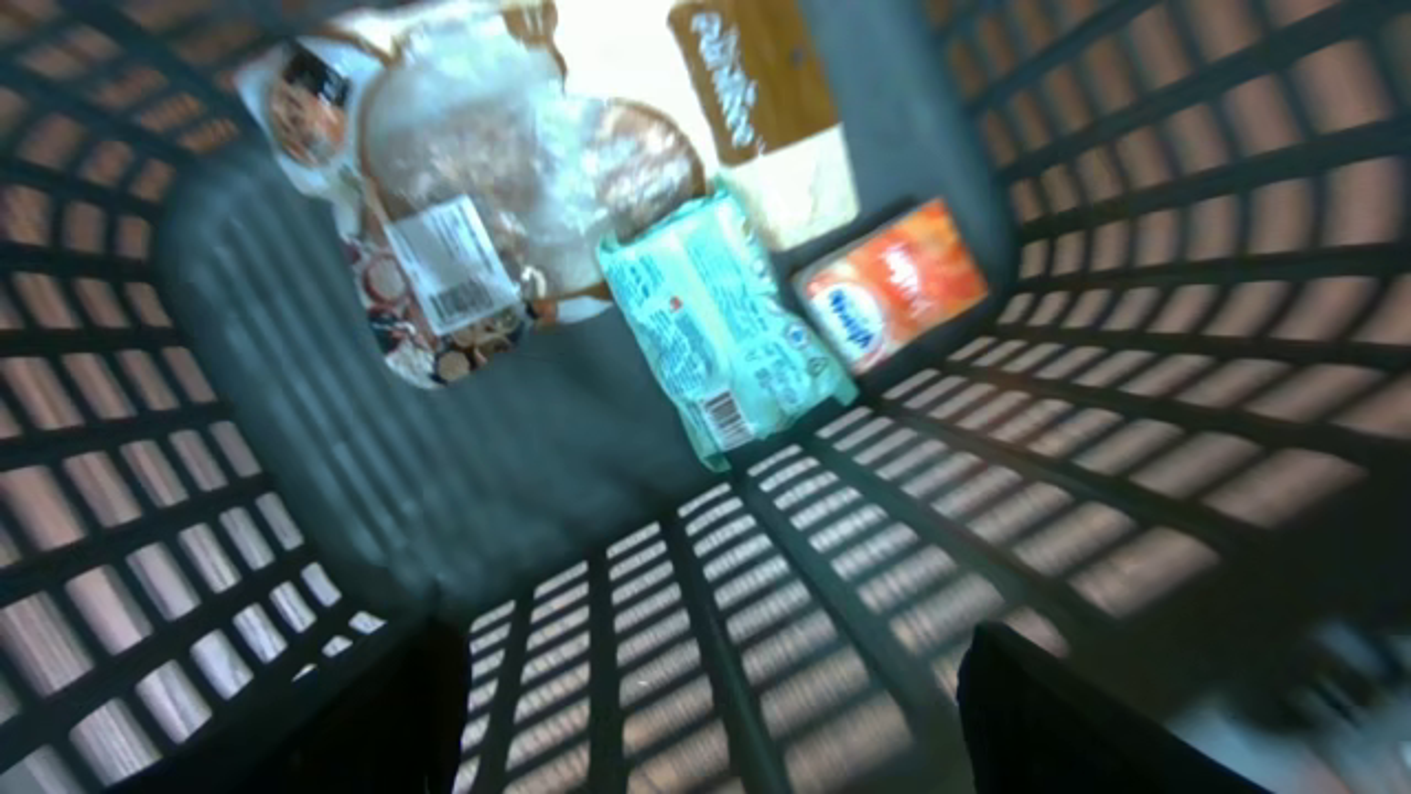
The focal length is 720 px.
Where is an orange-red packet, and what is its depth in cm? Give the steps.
Location: (894, 290)
Edge pixels: (820, 330), (964, 243)
Size in pixels = √((964 - 820)² + (330 - 243)²) = 168 px
Actual size ≈ 7.9 cm
Depth = focal length · actual size / size in pixels = 720 · 7.9 / 168 = 33.9 cm
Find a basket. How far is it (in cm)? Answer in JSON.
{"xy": [1191, 201], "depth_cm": 25.2}
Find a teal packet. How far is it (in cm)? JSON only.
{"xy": [728, 320], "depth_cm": 32.5}
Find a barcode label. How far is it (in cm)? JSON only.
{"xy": [455, 267], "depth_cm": 30.0}
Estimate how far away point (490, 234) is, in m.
0.301
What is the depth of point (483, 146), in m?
0.296
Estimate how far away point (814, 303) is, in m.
0.328
